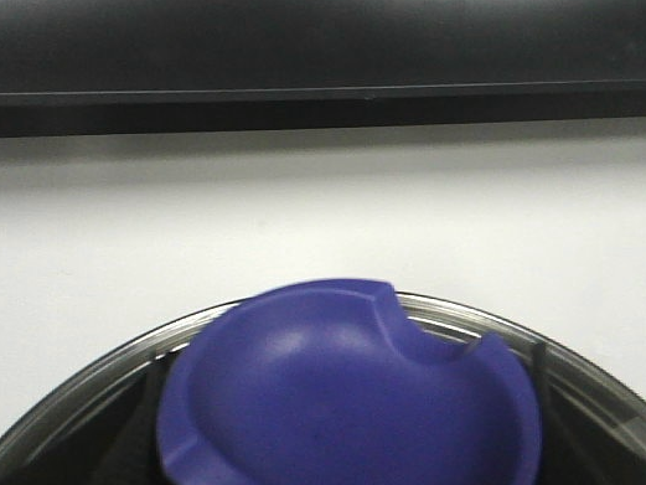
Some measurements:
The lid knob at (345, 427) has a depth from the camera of 4.1 inches.
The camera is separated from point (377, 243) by 17.1 inches.
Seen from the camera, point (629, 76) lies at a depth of 14.0 inches.
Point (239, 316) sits 4.5 inches from the camera.
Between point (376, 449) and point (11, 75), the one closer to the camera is point (376, 449).
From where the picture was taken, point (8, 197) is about 15.2 inches away.
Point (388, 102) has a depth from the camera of 13.0 inches.
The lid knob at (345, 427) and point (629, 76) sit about 13.2 inches from each other.
